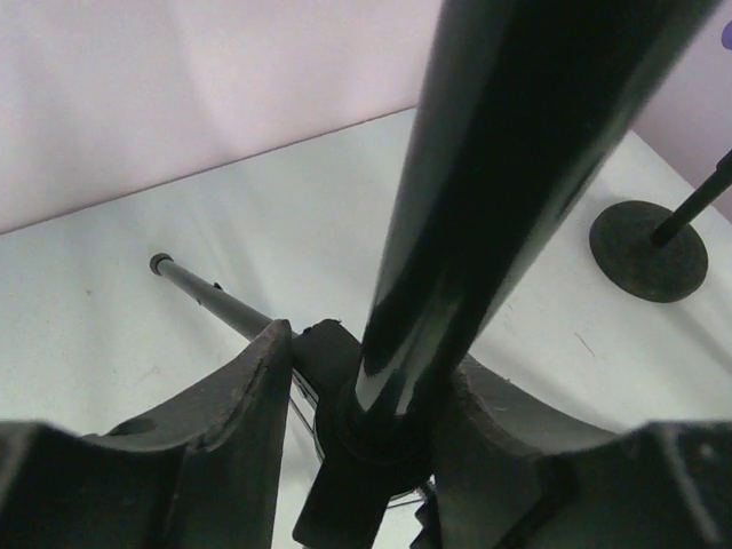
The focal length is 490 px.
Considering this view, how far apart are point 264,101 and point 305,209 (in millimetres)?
106

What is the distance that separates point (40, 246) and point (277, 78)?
251 millimetres

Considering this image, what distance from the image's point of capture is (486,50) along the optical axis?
0.141 feet

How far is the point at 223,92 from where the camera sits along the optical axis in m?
0.424

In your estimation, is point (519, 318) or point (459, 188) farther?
point (519, 318)

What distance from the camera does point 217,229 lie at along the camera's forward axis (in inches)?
17.55

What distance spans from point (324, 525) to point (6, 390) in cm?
33.9

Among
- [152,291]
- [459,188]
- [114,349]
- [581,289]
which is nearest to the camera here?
[459,188]

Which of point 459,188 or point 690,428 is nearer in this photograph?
point 690,428

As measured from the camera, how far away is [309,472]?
34.4 centimetres

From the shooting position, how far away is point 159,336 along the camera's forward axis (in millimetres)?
389

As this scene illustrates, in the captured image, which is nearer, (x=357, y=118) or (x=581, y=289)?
(x=581, y=289)

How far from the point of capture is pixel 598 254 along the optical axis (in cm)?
46.7

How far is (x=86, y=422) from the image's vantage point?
0.350 meters

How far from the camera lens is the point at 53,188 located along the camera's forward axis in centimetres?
41.5

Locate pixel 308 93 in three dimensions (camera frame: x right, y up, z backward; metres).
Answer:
(-0.056, 0.175, -0.473)

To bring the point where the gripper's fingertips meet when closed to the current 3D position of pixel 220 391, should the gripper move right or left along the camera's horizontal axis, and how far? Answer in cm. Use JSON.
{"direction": "left", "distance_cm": 2.6}

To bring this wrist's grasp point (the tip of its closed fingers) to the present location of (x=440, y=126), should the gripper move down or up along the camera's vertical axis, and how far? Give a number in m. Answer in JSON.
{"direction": "up", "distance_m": 0.034}

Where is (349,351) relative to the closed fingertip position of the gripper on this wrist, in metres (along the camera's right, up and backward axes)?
(-0.004, -0.005, 0.000)

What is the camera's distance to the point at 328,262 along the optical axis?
44.0 cm

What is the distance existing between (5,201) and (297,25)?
0.283 metres

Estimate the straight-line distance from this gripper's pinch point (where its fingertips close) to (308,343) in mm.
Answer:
17

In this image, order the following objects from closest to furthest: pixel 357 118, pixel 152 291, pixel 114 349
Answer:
pixel 114 349 → pixel 152 291 → pixel 357 118

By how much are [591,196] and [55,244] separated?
1.695 ft

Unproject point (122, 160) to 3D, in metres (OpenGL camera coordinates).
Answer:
(-0.212, 0.099, -0.427)

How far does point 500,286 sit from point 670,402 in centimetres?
42.3

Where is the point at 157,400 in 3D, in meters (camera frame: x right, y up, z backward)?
(-0.155, -0.094, -0.363)
